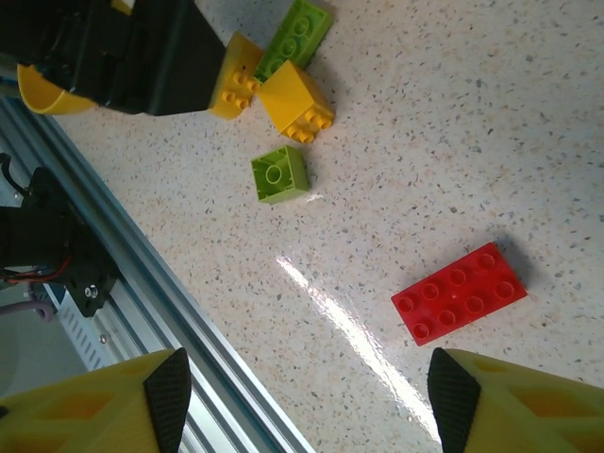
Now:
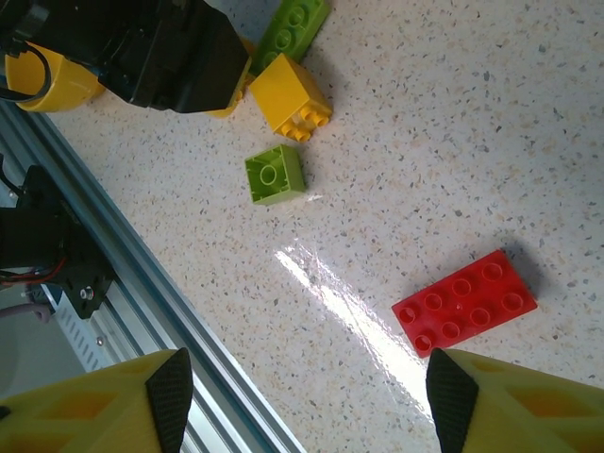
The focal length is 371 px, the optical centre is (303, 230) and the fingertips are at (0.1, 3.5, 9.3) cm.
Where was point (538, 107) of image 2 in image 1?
[526, 111]
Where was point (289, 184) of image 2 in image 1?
[293, 183]
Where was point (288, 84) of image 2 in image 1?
[293, 89]
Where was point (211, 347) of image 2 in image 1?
[214, 343]
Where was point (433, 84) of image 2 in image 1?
[430, 90]
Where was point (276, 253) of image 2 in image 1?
[280, 250]
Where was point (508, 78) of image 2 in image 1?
[498, 85]
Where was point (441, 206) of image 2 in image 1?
[437, 203]
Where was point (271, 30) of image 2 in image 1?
[277, 39]
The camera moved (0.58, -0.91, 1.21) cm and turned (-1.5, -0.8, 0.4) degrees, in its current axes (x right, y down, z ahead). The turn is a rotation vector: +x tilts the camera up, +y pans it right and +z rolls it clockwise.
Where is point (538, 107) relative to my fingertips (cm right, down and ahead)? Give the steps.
In image 1: (526, 111)
Lens distortion: small
Without the rotation = (526, 111) rotated by (1.5, 0.8, -0.4) degrees = (534, 98)
Parallax in y = 98 - 107 = -9 px, too small to triangulate
Depth ~ 18.4 cm
Right of the camera ~ 11.8 cm
Down from the camera ~ -6.2 cm
From the fingertips = (right, down, depth) - fingertips = (11.8, -6.2, 18.4) - (0.1, 3.5, 9.3) = (11.7, -9.7, 9.1) cm
Is that point where the fingertips would close? no
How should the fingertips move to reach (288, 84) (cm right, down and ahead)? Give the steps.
In image 1: (293, 89)
Lens distortion: small
Without the rotation = (293, 89) rotated by (1.5, 0.8, -0.4) degrees = (297, 78)
Parallax in x = 297 - 288 = 9 px, too small to triangulate
Depth ~ 22.3 cm
Right of the camera = (x - centre x) * depth / focal length = (288 - 303) * 22.3 / 371 = -0.9 cm
Down from the camera = (y - centre y) * depth / focal length = (84 - 230) * 22.3 / 371 = -8.8 cm
From the fingertips = (right, down, depth) - fingertips = (-0.9, -8.8, 22.3) - (0.1, 3.5, 9.3) = (-1.0, -12.3, 13.0) cm
Is that point where the fingertips would close? no
